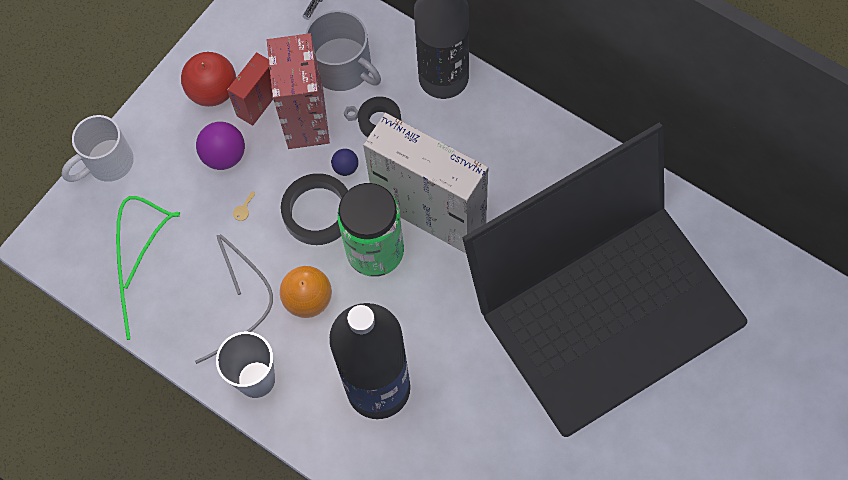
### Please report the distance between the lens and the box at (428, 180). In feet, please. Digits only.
5.4

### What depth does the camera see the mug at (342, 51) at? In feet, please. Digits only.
6.3

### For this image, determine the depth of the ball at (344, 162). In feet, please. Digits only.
6.0

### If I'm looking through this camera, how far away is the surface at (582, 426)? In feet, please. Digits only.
5.6

